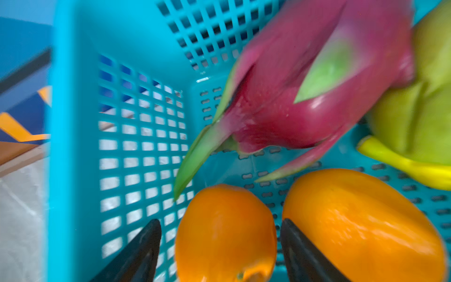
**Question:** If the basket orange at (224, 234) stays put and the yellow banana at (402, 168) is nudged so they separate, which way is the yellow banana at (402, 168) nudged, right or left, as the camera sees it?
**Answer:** right

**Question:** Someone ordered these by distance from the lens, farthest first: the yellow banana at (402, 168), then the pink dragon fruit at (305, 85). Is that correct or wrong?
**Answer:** correct

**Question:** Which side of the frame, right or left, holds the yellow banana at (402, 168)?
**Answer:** right

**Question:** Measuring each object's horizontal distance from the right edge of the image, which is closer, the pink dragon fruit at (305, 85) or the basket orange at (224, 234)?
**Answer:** the pink dragon fruit

